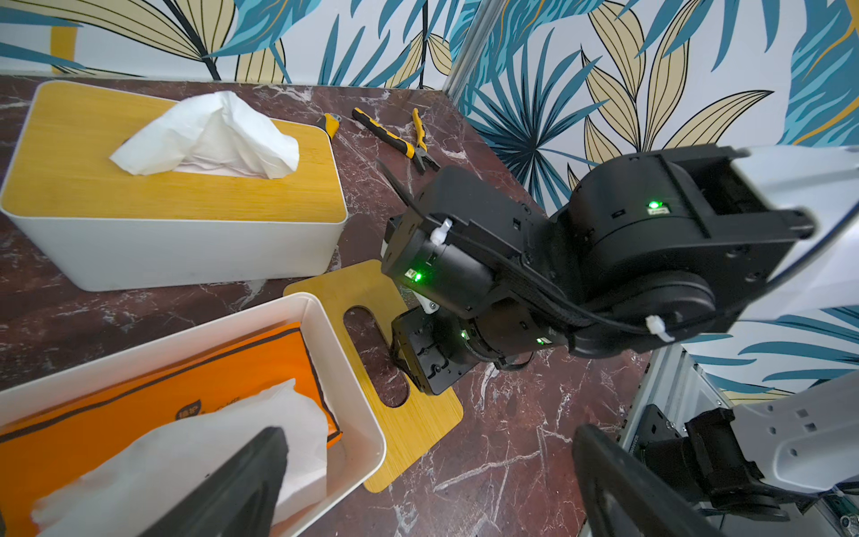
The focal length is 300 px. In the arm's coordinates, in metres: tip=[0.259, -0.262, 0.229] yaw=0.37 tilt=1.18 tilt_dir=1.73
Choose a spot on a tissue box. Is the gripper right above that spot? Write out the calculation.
Tissue box: at (171, 228)
Spot straight below the gripper: (328, 481)
Offset right in the image ≈ -0.146 m
Offset up in the image ≈ 0.139 m
Image right, in the arm's axes = (cos(yaw), sin(yaw)) = (cos(0.37), sin(0.37)) = (0.932, 0.362)
Image up, in the arm's axes = (-sin(yaw), cos(yaw)) = (-0.362, 0.932)
Move = offset right × image right + offset up × image up = -0.146 × (0.932, 0.362) + 0.139 × (-0.362, 0.932) = (-0.186, 0.077) m
Target = tip + move = (0.259, -0.262) + (-0.186, 0.077) = (0.073, -0.185) m
Distance to move = √((-0.186)² + 0.077²) = 0.201 m
Lined up (within 0.02 m)? 0.201 ≥ 0.02, so no
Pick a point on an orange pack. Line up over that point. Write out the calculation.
Orange pack: at (255, 366)
Spot straight below the gripper: (328, 481)
Offset right in the image ≈ -0.064 m
Offset up in the image ≈ 0.059 m
Image right, in the arm's axes = (cos(yaw), sin(yaw)) = (cos(0.37), sin(0.37)) = (0.932, 0.362)
Image up, in the arm's axes = (-sin(yaw), cos(yaw)) = (-0.362, 0.932)
Move = offset right × image right + offset up × image up = -0.064 × (0.932, 0.362) + 0.059 × (-0.362, 0.932) = (-0.081, 0.032) m
Target = tip + move = (0.259, -0.262) + (-0.081, 0.032) = (0.178, -0.230) m
Distance to move = √((-0.081)² + 0.032²) = 0.087 m
Already lined up (within 0.02 m)? 0.087 ≥ 0.02, so no
